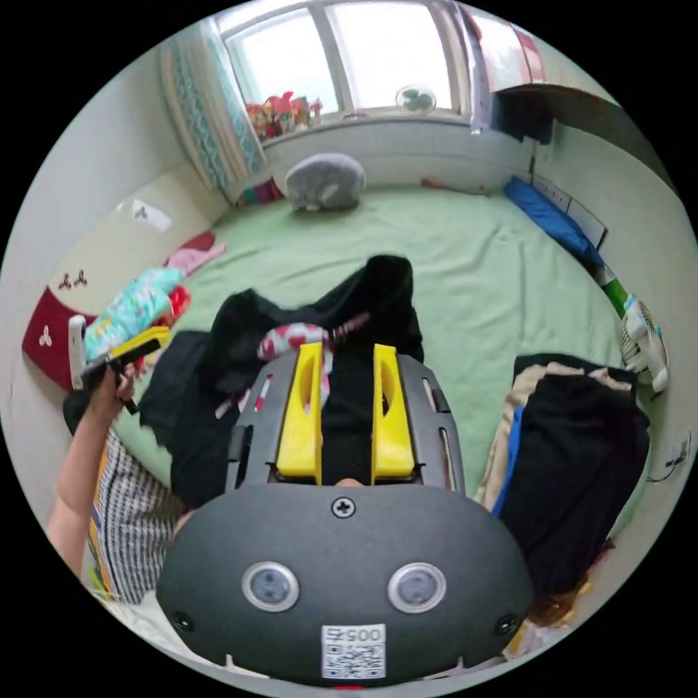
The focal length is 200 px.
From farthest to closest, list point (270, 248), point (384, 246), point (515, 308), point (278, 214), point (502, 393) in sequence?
point (278, 214), point (270, 248), point (384, 246), point (515, 308), point (502, 393)

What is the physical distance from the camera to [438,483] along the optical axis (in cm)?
5.4

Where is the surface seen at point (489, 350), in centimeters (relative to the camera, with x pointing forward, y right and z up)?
(33.9, 26.9, 0.6)

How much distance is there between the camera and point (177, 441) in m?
0.350

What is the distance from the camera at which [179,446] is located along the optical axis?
13.62 inches

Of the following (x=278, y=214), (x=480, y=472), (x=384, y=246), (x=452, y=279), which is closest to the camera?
(x=480, y=472)

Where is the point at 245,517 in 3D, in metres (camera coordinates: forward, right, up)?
(0.039, -0.028, -0.044)

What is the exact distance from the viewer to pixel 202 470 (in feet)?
1.052

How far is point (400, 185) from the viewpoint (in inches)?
37.23

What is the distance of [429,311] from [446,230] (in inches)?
16.53

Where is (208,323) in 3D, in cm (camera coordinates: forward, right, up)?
(55.4, -45.7, 9.3)

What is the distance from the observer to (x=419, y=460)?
0.061 metres

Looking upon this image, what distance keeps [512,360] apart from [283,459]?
42.2cm

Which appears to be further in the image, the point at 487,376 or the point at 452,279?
the point at 452,279

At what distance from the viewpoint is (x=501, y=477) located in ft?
0.622

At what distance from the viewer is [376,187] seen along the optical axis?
3.169 ft

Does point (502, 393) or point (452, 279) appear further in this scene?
point (452, 279)

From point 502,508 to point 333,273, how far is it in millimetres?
601

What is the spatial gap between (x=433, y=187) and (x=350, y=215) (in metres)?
0.605

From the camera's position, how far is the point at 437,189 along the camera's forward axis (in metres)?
0.865

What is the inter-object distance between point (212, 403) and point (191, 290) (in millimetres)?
652

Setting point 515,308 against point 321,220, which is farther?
point 321,220

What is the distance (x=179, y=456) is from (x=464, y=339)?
0.682 m
